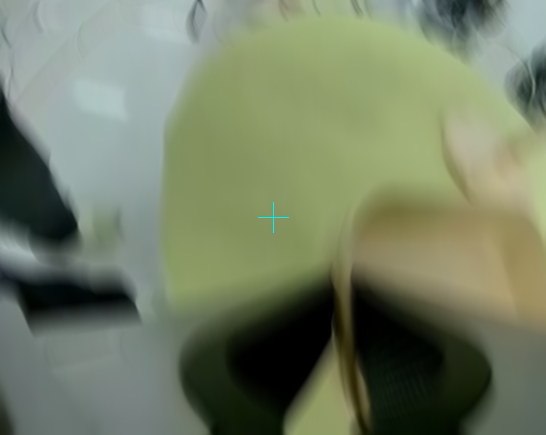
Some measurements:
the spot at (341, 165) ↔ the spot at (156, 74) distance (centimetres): 126.5
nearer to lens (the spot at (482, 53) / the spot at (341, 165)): spot at (341, 165)
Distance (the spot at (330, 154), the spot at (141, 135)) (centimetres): 102.8
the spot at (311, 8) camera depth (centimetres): 23.2
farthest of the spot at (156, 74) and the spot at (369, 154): spot at (156, 74)
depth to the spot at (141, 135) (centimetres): 96.7
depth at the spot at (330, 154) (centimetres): 17.8
